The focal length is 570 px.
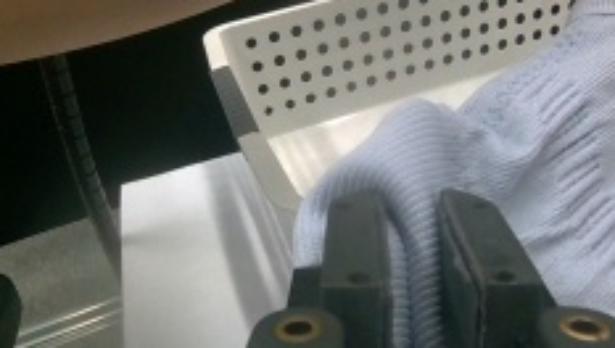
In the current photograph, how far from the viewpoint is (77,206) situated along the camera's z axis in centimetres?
147.5

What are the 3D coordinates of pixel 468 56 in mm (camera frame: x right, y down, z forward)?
(117, -85, 412)

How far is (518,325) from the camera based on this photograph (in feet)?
0.239

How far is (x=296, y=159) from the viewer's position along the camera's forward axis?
0.373 m

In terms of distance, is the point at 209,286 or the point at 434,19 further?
the point at 434,19

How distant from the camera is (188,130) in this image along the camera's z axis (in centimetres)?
126.8

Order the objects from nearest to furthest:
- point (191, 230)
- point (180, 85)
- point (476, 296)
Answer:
point (476, 296) < point (191, 230) < point (180, 85)

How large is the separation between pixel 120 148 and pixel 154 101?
0.129 meters

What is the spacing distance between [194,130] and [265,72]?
0.914 m

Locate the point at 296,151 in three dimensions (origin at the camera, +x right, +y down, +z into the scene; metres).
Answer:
(-0.006, -0.014, 0.381)

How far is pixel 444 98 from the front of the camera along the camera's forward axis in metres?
0.404

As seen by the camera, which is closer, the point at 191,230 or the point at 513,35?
the point at 191,230

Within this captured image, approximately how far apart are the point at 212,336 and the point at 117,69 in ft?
3.268

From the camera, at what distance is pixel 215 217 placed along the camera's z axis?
0.344m

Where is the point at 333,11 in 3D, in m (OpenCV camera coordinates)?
(0.018, -0.105, 0.377)

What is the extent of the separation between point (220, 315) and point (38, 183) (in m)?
1.286

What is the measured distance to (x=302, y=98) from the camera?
0.396m

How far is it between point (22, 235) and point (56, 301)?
0.185 m

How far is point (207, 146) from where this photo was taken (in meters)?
1.298

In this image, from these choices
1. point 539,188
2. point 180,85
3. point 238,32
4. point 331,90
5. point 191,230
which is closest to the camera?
point 539,188

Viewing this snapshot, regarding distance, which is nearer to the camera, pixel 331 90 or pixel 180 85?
pixel 331 90

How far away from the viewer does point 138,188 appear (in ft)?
1.281
